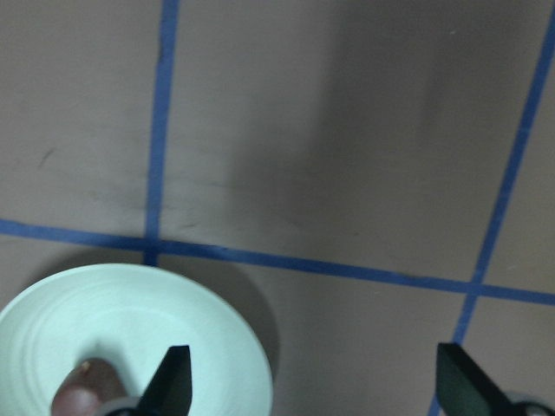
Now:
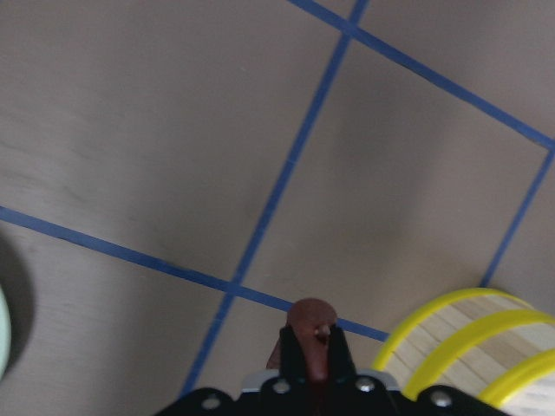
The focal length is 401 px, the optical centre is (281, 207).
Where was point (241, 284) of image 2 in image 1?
[483, 283]
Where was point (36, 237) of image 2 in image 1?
[266, 273]
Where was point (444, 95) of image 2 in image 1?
out of view
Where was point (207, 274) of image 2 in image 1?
[444, 278]
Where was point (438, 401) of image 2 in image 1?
on the gripper
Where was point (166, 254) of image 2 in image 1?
[396, 265]
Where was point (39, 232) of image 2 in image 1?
[268, 267]
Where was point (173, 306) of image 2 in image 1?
[412, 318]
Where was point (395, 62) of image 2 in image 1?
out of view
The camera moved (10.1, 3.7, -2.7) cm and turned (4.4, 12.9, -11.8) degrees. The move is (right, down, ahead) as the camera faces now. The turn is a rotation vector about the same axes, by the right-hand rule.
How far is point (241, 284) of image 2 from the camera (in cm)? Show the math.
Match in image 1: (483, 283)
Lens distortion: small
Corrected for the turn = (483, 283) rotated by (-4.4, -12.9, 11.8) degrees = (362, 337)
Disparity in x = 362 − 241 = 121 px
Pixels from centre = 362 − 281 = 81 px
Depth = (focal length × move right − pixels from centre × move ahead) ÷ disparity = (401 × 10.1 − 81 × (-2.7)) ÷ 121 = (4050.1 − (-218.7)) ÷ 121 = 4268.8 ÷ 121 = 35.3 cm
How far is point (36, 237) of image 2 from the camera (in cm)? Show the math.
Match in image 1: (266, 273)
Lens distortion: small
Corrected for the turn = (266, 273) rotated by (-4.4, -12.9, 11.8) degrees = (155, 294)
Disparity in x = 155 − 36 = 119 px
Pixels from centre = 155 − 281 = -126 px
Depth = (focal length × move right − pixels from centre × move ahead) ÷ disparity = (401 × 10.1 − (-126) × (-2.7)) ÷ 119 = (4050.1 − 340.2) ÷ 119 = 3709.9 ÷ 119 = 31.2 cm
